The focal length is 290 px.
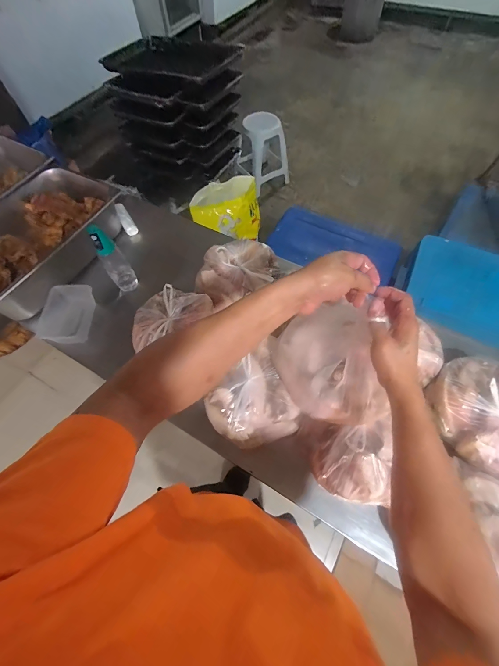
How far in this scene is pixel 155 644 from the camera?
0.570 feet

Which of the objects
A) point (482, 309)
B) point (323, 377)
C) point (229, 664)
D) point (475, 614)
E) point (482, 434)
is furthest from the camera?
point (482, 309)

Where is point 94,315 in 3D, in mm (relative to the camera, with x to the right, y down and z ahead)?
(-477, -54, 879)

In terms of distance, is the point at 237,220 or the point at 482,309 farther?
the point at 237,220

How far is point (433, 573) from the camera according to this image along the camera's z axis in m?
0.284

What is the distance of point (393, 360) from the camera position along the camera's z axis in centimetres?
37.0

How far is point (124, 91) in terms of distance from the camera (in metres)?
1.457

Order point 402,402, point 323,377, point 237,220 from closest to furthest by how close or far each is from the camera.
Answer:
point 402,402, point 323,377, point 237,220

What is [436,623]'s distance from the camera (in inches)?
10.67

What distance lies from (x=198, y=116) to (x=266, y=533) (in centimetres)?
174.6

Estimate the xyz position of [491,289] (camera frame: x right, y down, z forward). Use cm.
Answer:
(99.4, -17.7, 117.6)

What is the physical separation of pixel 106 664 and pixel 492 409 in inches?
29.06

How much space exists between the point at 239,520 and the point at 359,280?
0.348 metres

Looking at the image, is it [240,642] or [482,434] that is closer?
[240,642]

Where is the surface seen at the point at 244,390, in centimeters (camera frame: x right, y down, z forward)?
(-1.2, 12.1, 60.7)

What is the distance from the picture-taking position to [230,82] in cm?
141.1

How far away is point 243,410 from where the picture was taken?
0.601m

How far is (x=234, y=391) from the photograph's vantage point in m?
0.622

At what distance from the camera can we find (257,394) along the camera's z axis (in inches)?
24.33

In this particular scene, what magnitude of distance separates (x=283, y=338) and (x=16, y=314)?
78.6 centimetres

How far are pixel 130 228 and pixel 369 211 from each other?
2.094 meters

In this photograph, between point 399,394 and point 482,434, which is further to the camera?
point 482,434

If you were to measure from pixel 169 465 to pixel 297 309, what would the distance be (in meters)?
1.712
